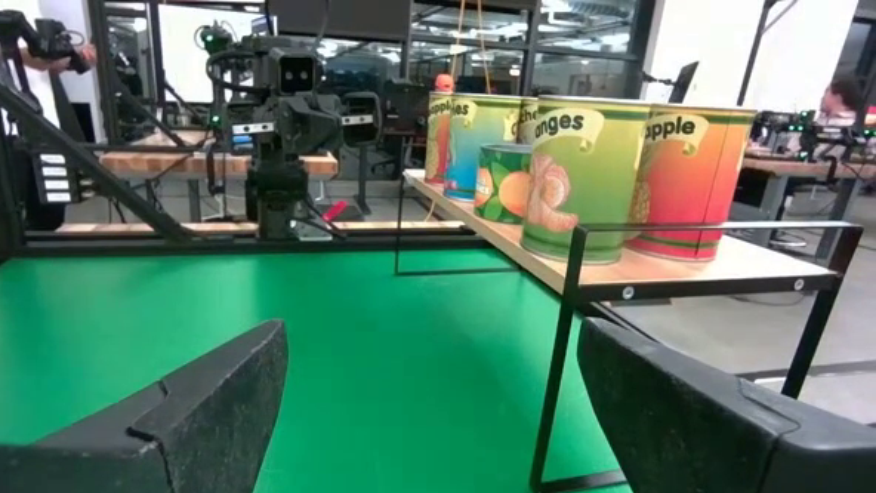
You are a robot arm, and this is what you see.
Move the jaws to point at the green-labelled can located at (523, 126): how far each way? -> 108 millimeters right and 22 millimeters up, roughly.
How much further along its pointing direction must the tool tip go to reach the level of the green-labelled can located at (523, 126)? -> I'd say 373 millimeters.
